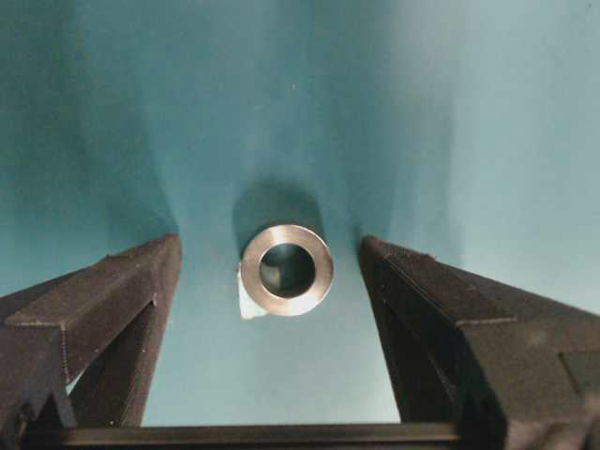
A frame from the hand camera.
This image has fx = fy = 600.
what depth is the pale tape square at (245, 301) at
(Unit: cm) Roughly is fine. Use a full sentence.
Seen from the camera, the pale tape square at (245, 301) lies at a depth of 16 cm.

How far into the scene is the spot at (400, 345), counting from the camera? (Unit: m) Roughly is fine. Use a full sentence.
In this image, the depth of the spot at (400, 345) is roughly 0.14 m.

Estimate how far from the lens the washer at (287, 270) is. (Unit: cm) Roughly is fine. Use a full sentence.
The camera sees the washer at (287, 270) at a depth of 15 cm.

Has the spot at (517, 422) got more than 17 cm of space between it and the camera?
no

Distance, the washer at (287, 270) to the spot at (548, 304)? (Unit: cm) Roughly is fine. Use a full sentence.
The distance of the washer at (287, 270) from the spot at (548, 304) is about 7 cm.

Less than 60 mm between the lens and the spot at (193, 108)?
no

